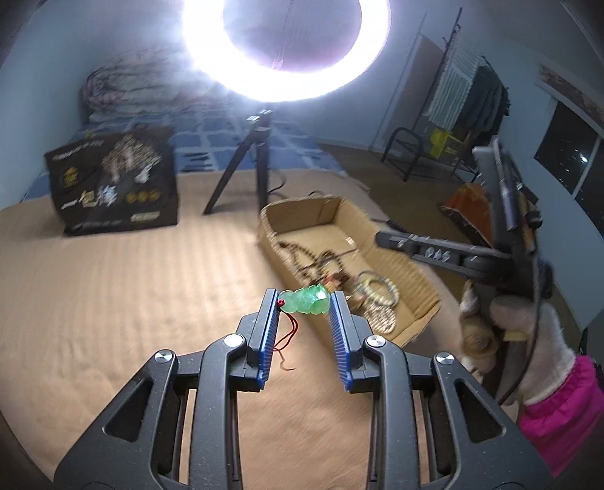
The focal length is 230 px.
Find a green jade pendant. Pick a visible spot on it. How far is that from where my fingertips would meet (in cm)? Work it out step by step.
Where the fingertips would meet: at (302, 298), depth ≈ 13.1 cm
Green jade pendant: at (311, 300), depth ≈ 11.9 cm
Forward = object depth - fingertip depth = 11.9 - 13.1 = -1.2 cm
Right of the fingertips ≈ 0.5 cm
Down from the fingertips ≈ -0.2 cm
Straight-line distance = sqrt(forward^2 + right^2 + down^2) = sqrt((-1.2)^2 + 0.5^2 + (-0.2)^2) = 1.3 cm
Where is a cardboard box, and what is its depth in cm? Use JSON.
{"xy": [321, 223], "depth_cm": 43.8}
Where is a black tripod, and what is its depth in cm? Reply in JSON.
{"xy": [259, 135], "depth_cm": 31.3}
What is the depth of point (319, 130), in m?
1.777
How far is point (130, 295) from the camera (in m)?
0.235
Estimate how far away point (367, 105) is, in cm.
173.5
